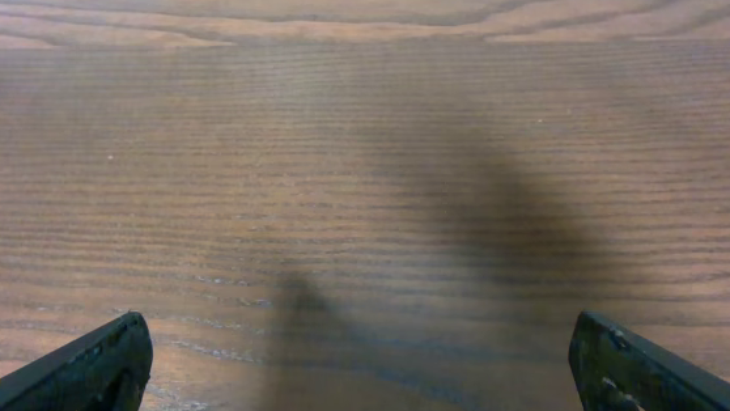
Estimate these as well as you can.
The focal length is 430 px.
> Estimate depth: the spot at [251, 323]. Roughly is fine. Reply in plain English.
Somewhere near 16cm.
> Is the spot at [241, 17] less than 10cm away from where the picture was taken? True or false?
false
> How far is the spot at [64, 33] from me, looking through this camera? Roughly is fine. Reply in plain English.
That's 25cm.
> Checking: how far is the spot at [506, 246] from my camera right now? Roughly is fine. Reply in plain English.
17cm from the camera.
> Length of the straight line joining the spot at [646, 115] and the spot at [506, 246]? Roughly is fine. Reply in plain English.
My estimate is 10cm.
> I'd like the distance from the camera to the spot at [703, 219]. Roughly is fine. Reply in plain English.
Somewhere near 17cm.
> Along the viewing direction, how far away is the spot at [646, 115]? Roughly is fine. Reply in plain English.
Estimated at 20cm.
